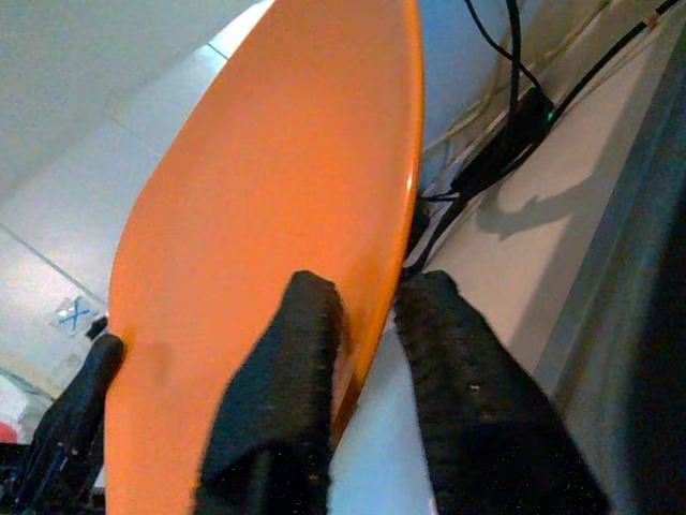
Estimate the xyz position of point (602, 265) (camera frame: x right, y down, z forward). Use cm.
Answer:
(11.5, 0.7, 18.7)

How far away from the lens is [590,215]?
0.771 feet

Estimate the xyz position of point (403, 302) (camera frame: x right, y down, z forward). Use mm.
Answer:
(12, 10, 87)

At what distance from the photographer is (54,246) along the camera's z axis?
0.864m

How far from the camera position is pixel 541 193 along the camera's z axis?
32.5cm

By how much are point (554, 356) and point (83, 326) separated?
2.943 ft

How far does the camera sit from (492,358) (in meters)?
0.067

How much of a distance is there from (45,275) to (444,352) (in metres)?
0.991

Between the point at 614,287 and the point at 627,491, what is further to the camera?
the point at 614,287

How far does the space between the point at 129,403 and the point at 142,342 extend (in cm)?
3.3

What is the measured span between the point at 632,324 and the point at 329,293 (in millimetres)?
129

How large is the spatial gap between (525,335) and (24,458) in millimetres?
272

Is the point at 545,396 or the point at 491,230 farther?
the point at 491,230

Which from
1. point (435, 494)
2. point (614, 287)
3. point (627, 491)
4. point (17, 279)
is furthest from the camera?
point (17, 279)

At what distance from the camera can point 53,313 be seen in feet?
2.722

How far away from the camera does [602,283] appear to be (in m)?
0.179

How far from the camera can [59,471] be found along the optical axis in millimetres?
210

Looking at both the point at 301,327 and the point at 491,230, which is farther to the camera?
the point at 491,230

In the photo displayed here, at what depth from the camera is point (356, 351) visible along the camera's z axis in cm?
9.2

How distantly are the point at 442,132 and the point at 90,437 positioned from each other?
0.504 meters

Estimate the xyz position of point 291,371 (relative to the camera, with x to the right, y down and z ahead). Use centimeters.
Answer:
(-0.8, 1.8, 6.5)

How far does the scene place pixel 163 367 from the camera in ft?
0.678

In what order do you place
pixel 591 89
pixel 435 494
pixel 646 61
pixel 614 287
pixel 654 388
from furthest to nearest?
pixel 591 89
pixel 646 61
pixel 614 287
pixel 654 388
pixel 435 494
